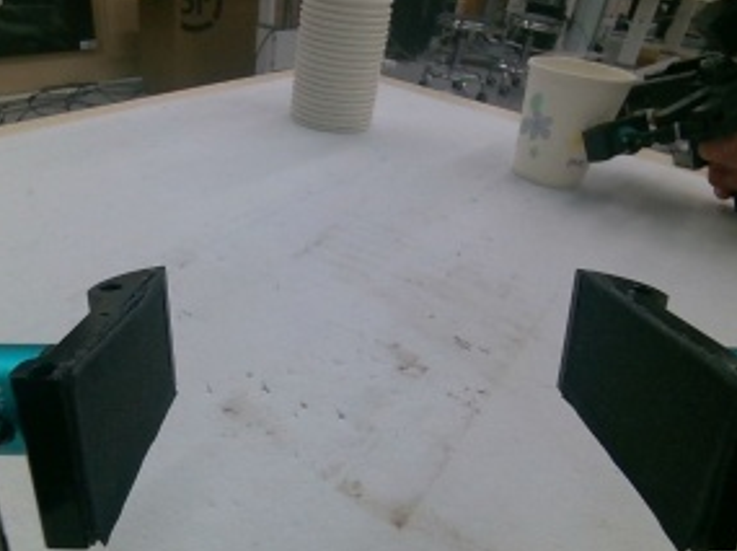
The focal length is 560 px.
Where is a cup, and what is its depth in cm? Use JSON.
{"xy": [575, 91], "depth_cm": 37.5}
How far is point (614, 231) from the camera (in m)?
0.369
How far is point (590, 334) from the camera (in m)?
0.102
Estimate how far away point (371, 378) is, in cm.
22.3
